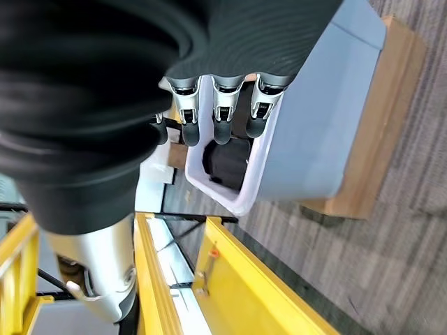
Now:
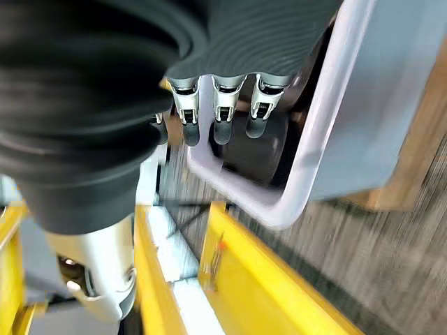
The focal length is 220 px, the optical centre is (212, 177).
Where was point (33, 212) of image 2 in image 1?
on the gripper
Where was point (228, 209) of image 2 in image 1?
[223, 224]
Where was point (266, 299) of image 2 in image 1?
[250, 296]
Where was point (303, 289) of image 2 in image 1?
[279, 285]
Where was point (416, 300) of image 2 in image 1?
[375, 296]
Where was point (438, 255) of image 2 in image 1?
[390, 256]
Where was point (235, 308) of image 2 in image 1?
[224, 310]
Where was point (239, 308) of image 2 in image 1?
[228, 309]
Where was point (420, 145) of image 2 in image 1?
[366, 165]
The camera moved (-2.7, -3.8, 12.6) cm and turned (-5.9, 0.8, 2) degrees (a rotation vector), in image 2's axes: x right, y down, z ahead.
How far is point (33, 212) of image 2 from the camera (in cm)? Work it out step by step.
Match in image 1: it moves with the camera, so can't triangulate
Depth by eye: about 6.4 cm
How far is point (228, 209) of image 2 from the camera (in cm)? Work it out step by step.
Match in image 1: (223, 224)
Lens distortion: small
Without the rotation = (223, 224) rotated by (5.9, -0.8, -2) degrees = (221, 200)
Parallax in y = 200 - 209 = -9 px, too small to triangulate
Depth by eye: about 99.3 cm
